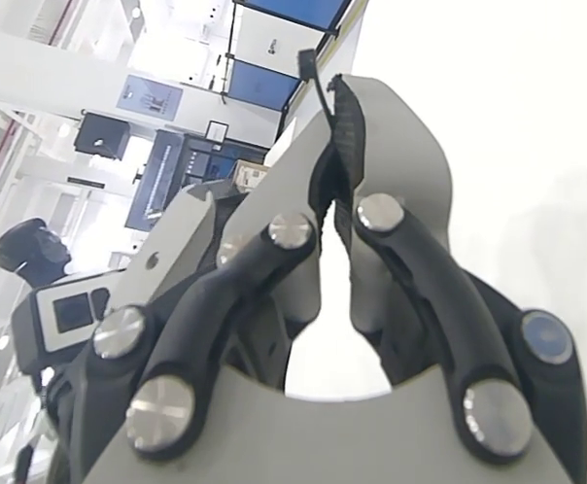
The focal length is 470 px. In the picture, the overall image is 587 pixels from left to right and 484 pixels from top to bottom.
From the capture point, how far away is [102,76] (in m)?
5.007

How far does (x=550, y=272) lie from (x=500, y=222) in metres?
0.047

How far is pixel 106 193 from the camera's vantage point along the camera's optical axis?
6.719 metres

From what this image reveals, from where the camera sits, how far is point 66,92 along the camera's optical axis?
4.963m

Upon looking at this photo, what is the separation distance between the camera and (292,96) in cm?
485.0

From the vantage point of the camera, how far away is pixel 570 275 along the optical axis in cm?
18.7

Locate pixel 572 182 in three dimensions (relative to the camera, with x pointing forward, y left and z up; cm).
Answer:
(18.8, -12.9, 2.7)

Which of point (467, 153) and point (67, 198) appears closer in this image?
point (467, 153)

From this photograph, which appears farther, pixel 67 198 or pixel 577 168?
pixel 67 198

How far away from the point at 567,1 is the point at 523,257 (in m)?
0.137

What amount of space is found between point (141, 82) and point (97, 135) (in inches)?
34.75

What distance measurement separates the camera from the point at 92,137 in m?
5.508

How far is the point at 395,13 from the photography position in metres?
0.468

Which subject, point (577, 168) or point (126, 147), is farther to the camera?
point (126, 147)

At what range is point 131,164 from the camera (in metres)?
6.344

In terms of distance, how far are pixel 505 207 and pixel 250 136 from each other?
5.296m

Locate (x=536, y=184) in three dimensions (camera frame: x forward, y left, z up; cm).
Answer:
(21.1, -12.5, 2.9)
